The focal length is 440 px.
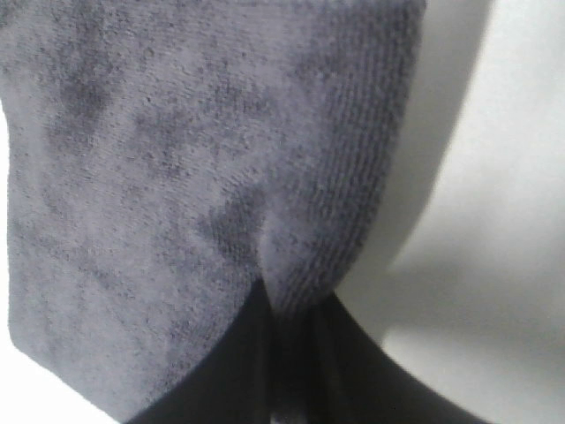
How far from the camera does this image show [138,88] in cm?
12.5

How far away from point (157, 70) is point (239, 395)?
8.7 centimetres

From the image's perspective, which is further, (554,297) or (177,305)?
(177,305)

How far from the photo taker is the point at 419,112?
0.10 m

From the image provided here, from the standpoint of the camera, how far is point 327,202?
0.318ft

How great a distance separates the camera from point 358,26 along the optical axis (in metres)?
0.09

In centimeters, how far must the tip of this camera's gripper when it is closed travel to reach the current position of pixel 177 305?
3.4

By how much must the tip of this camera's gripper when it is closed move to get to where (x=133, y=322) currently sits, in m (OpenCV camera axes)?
(-0.049, 0.010, 0.025)

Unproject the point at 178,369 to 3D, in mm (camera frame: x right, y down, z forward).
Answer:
(-32, 53, 137)

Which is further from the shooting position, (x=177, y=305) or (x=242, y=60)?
(x=177, y=305)

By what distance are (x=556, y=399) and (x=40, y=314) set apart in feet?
0.58

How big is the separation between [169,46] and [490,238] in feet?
0.30

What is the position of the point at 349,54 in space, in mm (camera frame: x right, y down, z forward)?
(14, -29, 90)

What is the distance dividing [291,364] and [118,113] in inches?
3.37

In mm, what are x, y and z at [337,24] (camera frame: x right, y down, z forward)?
(11, -35, 90)

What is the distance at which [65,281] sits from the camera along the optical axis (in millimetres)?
163

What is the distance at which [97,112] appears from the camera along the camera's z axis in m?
0.14

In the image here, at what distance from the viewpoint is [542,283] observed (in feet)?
0.31

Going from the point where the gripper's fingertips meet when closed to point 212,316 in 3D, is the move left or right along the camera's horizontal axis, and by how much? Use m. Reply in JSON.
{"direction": "left", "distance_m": 0.020}

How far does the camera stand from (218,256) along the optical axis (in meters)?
0.12

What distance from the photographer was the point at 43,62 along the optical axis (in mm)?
139

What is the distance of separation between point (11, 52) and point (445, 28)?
134 mm

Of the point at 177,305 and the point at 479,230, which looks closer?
the point at 479,230

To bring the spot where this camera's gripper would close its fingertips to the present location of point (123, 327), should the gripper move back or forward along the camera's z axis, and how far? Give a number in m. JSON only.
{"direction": "forward", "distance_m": 0.029}
